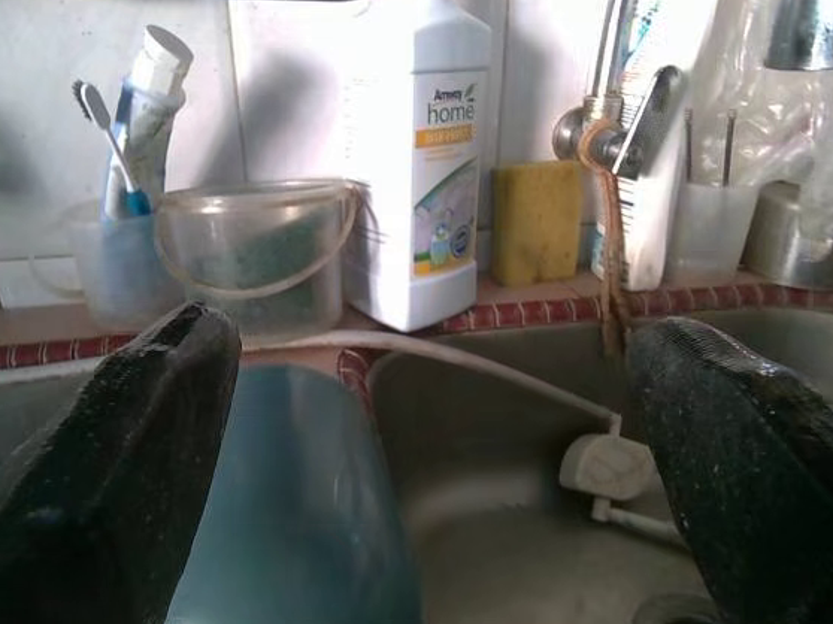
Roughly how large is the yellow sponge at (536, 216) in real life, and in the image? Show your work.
True span: about 9.2 cm
Edges: (535, 283), (537, 163)
Apparent span = sqrt((537 - 535)^2 + (283 - 163)^2) = 120 px
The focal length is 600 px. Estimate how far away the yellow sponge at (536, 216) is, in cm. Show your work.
Depth = focal length * true span / apparent span = 600 * 9.2 / 120 = 46.0 cm
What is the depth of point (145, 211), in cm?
37.7
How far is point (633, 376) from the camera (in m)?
0.10
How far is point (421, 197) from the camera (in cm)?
36.6
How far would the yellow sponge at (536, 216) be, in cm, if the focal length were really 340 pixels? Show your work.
Depth = focal length * true span / apparent span = 340 * 9.2 / 120 = 26.1 cm
